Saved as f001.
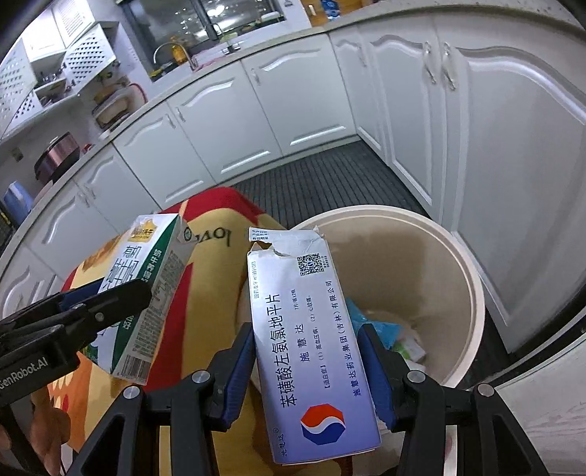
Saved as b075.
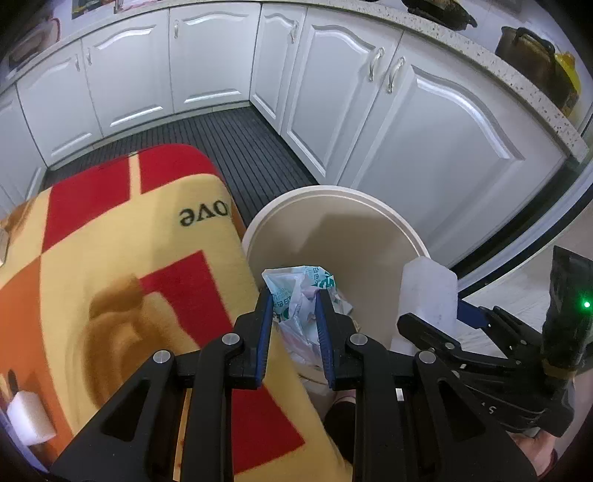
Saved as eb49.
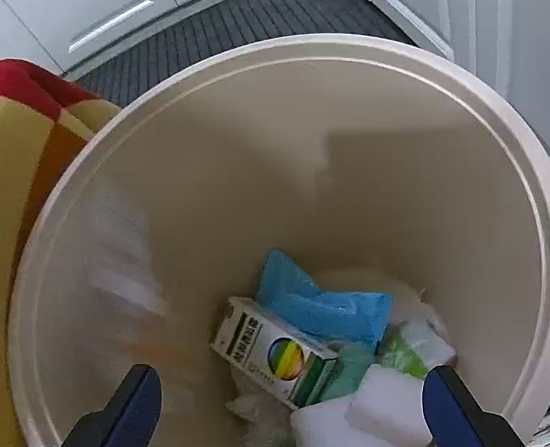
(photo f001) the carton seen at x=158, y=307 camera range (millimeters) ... 130
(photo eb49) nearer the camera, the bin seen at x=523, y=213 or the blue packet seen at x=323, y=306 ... bin
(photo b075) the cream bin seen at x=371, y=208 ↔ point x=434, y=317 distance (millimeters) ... 214
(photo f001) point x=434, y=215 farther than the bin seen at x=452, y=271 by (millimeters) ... 478
